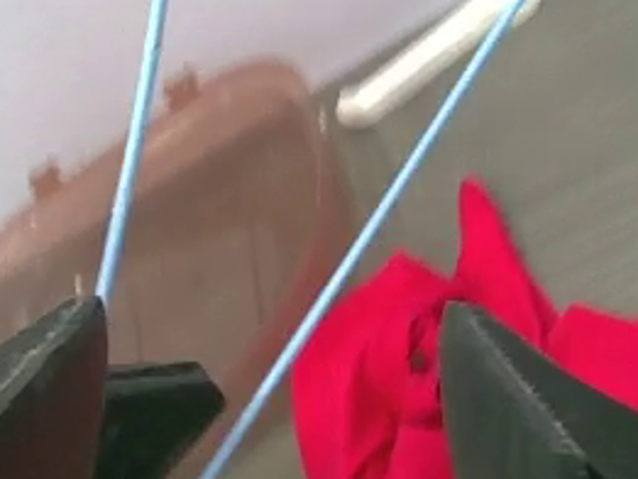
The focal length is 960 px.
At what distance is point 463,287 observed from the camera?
27.98 inches

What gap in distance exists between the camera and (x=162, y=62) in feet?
3.051

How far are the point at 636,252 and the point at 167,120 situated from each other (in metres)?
0.445

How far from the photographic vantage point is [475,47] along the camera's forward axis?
2.850 feet

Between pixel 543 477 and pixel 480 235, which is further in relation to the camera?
pixel 480 235

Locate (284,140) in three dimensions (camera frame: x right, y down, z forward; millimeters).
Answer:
(-33, -94, 903)

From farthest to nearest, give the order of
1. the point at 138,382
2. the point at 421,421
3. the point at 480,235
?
the point at 480,235 → the point at 421,421 → the point at 138,382

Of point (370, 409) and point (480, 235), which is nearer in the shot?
point (370, 409)

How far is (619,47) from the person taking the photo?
2.537 ft

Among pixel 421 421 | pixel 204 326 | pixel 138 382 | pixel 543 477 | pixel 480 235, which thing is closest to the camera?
pixel 543 477

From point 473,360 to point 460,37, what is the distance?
2.537 feet

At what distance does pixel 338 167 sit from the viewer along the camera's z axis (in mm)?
793

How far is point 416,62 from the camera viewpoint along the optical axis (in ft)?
2.875

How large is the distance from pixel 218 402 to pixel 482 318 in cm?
18.2

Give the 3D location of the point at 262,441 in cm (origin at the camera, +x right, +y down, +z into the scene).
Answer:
(-4.5, 16.0, 76.8)

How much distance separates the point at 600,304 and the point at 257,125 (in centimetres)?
37.6

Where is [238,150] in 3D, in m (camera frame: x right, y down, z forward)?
(-0.079, -0.087, 0.924)

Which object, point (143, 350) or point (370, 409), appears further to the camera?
point (143, 350)

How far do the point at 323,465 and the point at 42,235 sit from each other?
450mm

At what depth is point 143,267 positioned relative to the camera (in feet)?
3.156

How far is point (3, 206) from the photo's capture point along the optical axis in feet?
3.414

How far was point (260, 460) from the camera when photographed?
2.492 feet

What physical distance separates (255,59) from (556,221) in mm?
365
